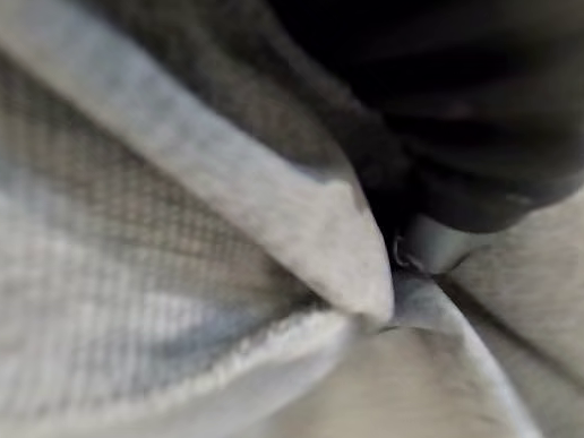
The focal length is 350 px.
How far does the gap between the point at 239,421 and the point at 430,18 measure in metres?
0.07

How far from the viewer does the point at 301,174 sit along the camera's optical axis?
0.186 ft

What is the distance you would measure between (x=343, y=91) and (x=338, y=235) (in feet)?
0.08

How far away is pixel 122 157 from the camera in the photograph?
0.05 metres

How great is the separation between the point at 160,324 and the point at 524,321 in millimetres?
78

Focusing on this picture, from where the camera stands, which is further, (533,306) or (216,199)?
(533,306)

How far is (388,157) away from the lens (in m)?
0.07

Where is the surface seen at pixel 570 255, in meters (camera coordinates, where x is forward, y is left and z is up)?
(0.071, -0.057, -0.007)

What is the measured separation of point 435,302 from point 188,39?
0.230ft

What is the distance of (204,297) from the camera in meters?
0.06

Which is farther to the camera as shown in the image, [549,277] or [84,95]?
[549,277]

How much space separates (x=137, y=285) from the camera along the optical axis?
0.184ft

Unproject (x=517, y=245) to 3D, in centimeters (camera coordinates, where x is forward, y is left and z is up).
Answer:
(7.5, -4.8, -0.6)

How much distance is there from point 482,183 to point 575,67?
2.1 centimetres

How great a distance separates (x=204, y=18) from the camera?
5.3 centimetres

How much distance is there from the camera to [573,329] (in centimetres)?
6.9

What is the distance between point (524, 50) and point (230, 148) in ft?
0.12

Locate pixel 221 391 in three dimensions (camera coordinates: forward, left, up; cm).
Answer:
(5.9, 1.2, -3.0)

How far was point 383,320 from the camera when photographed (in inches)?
2.87

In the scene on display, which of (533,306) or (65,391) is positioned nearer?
(65,391)

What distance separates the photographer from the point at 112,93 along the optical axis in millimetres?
46
